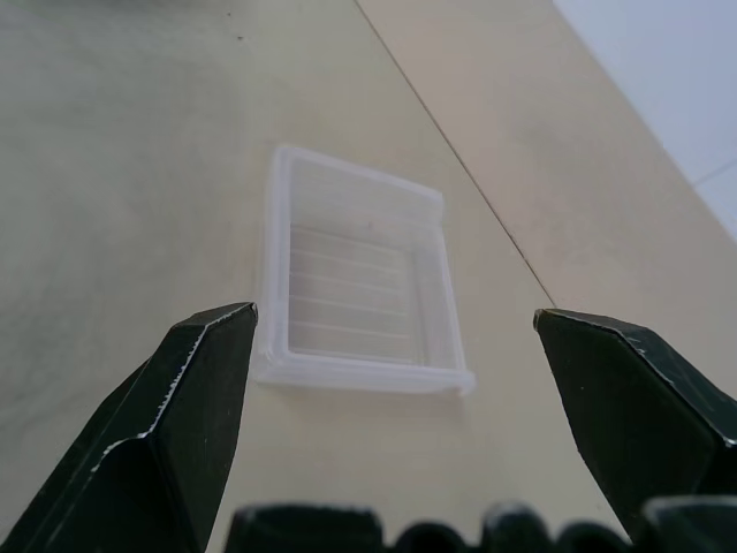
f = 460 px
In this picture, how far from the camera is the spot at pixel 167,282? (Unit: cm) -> Approx. 19.0 cm
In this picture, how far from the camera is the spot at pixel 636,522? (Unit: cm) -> Approx. 6.9 cm
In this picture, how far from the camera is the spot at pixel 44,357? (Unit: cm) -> Approx. 15.6 cm
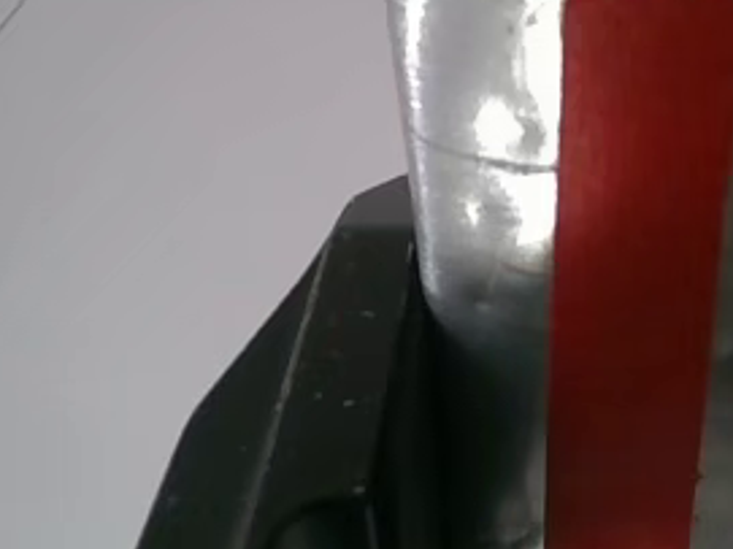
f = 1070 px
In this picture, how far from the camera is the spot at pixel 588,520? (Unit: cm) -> Approx. 7.1 cm
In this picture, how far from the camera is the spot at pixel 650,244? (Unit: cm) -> Approx. 6.0 cm
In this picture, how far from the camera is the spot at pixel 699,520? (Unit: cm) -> Approx. 6.9 cm
